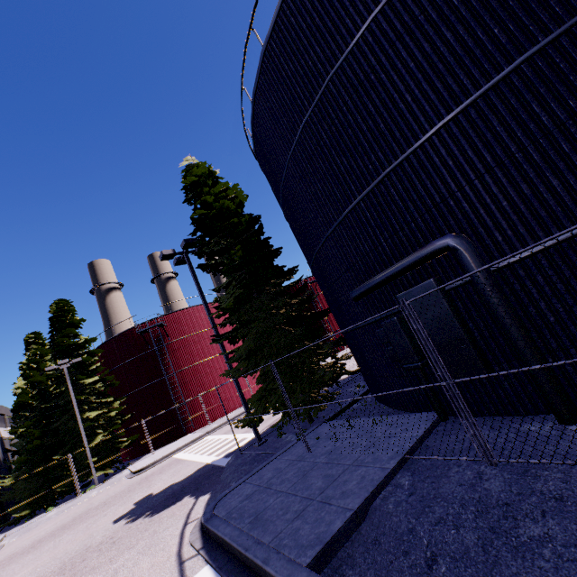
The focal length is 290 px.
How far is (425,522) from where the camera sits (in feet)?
14.6

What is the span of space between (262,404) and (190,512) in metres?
4.19

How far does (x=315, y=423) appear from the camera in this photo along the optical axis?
12.2m

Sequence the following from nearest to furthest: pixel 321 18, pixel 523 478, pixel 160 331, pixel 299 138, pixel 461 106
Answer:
1. pixel 523 478
2. pixel 461 106
3. pixel 321 18
4. pixel 299 138
5. pixel 160 331

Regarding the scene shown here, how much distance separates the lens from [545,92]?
196 inches

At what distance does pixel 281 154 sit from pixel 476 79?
6290mm

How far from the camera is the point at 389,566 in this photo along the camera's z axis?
423 cm

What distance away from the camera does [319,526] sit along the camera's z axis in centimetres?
519

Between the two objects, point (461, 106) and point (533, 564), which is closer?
point (533, 564)

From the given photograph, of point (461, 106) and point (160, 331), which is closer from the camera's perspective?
point (461, 106)

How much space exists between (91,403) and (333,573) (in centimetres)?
2832

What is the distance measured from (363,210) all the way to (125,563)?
37.8 ft

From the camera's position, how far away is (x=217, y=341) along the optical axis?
13250 mm

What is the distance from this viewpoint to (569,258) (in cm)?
504

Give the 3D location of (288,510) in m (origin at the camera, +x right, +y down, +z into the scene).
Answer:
(-0.01, 4.75, 6.17)

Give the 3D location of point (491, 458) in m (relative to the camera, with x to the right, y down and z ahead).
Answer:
(3.45, 2.89, 4.90)

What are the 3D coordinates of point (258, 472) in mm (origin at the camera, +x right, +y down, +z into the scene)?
(-958, 5846, 9148)

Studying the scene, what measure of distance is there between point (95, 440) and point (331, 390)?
20657 mm

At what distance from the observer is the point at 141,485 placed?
16.3 meters

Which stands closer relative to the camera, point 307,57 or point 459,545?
point 459,545

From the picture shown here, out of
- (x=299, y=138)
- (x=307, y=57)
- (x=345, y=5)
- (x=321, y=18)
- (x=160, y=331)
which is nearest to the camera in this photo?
(x=345, y=5)

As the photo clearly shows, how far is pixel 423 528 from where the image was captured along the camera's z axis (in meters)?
4.39

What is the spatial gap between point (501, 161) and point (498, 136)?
48cm
